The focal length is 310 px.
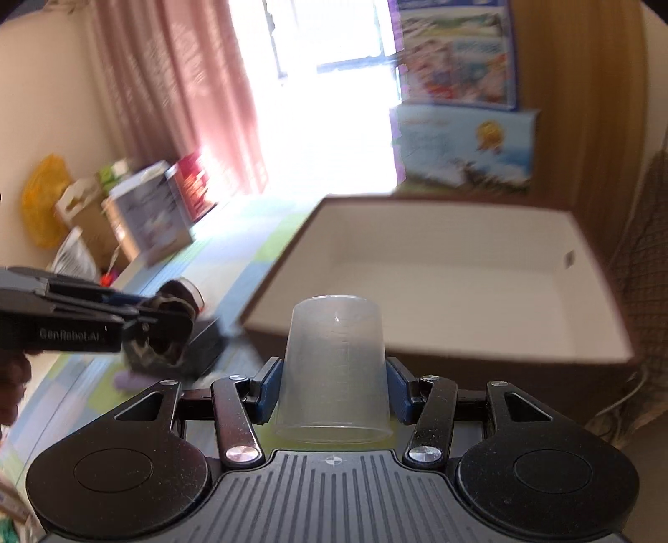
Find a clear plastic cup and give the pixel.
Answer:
[334,367]

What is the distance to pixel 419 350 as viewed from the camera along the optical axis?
21.1 cm

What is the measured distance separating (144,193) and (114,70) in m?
1.72

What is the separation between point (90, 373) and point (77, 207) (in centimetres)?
132.5

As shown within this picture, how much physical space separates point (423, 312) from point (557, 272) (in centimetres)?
21.6

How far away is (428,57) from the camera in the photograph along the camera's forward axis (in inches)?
16.70

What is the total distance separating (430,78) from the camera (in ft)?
1.48

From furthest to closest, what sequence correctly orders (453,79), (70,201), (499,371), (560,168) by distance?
(70,201) → (560,168) → (453,79) → (499,371)

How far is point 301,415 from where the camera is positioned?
0.363 ft

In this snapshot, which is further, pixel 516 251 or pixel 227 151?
pixel 227 151

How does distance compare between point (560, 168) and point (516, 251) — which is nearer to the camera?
point (516, 251)

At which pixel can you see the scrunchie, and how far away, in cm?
(172, 353), 20.5 cm

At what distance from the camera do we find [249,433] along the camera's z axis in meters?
0.07

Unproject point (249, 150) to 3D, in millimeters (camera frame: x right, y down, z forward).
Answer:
(-451, -750, 1529)

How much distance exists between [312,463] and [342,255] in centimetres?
44.9

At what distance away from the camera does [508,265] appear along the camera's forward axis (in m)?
0.41

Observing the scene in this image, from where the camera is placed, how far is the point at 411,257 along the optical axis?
18.05 inches

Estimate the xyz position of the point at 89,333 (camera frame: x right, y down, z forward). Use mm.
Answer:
(-127, 23, 126)

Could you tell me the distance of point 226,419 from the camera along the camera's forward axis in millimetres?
70
